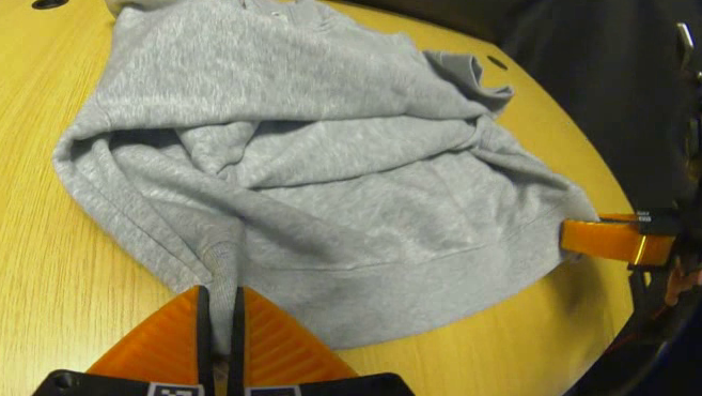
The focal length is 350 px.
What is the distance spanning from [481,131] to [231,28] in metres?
0.264

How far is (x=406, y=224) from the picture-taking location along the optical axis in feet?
0.757

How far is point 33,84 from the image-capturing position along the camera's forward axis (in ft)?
0.565

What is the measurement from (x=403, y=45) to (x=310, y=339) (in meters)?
0.399

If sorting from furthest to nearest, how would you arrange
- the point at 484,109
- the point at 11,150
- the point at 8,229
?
1. the point at 484,109
2. the point at 11,150
3. the point at 8,229

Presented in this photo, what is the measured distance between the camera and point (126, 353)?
0.080 metres

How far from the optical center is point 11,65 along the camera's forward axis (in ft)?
0.550

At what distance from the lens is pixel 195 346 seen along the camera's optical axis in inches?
3.70

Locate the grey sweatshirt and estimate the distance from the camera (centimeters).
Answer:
(313, 191), 22.2 centimeters

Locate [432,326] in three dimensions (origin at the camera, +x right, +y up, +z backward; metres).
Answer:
(0.057, -0.090, -0.199)

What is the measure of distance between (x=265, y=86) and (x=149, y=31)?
9.6cm

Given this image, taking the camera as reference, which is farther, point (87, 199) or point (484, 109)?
point (484, 109)

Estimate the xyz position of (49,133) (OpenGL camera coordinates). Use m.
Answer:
(-0.199, 0.046, -0.160)

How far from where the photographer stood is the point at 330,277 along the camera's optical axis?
18.7cm

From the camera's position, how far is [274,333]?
11.2 centimetres

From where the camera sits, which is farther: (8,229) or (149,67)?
(149,67)

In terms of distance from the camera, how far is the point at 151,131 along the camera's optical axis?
185 millimetres

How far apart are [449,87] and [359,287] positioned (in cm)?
23.6
